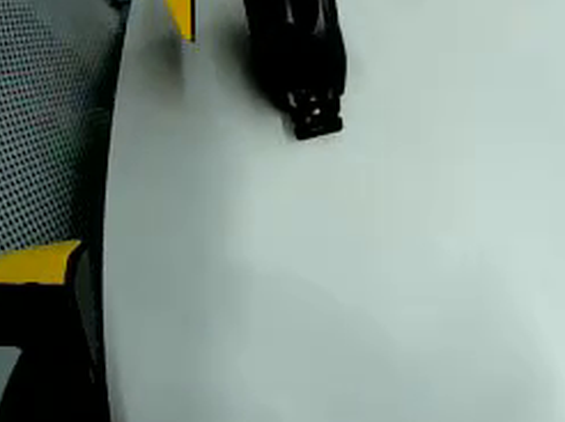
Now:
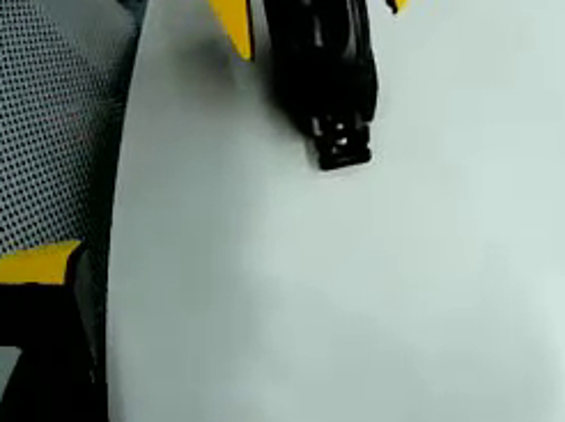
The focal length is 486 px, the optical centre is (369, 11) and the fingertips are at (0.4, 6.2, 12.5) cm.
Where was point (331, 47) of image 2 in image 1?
[302, 24]
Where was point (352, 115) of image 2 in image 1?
[325, 89]
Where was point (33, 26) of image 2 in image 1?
[26, 23]
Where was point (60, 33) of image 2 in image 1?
[52, 29]
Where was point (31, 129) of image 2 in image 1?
[27, 123]
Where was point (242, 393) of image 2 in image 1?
[232, 383]
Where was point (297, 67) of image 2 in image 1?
[272, 45]
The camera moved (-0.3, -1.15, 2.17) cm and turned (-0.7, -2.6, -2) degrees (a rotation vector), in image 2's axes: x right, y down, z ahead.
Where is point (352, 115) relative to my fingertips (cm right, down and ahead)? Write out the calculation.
Same point in image 1: (325, 89)
Lens distortion: small
With the camera's turn undone = (325, 89) rotated by (0.7, 2.6, 2) degrees = (345, 81)
Disparity in y = 81 - 115 = -34 px
Pixels from centre = 81 - 11 = 70 px
Depth = (focal length * move down - pixels from centre * move ahead) / disparity = (486 * (-1.15) - 70 * 2.17) / (-34) = (-558.9 - 151.9) / (-34) = -710.8 / (-34) = 20.9 cm
Right of the camera = (x - centre x) * depth / focal length = (352 - 369) * 20.9 / 486 = -0.7 cm
Down from the camera = (y - centre y) * depth / focal length = (115 - 11) * 20.9 / 486 = 4.5 cm
Offset = (right, down, depth) - fingertips = (-0.7, 4.5, 20.9) - (0.4, 6.2, 12.5) = (-1.1, -1.7, 8.4) cm
Between the fingers? no
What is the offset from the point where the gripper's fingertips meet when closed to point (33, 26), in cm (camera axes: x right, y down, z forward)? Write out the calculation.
Same point in image 1: (26, 23)
Lens distortion: too large to triangulate
Depth: about 22.8 cm
Right of the camera: about -19.0 cm
Down from the camera: about 0.8 cm
Offset = (right, down, depth) - fingertips = (-19.0, 0.8, 22.8) - (0.4, 6.2, 12.5) = (-19.4, -5.4, 10.3) cm
Between the fingers? no
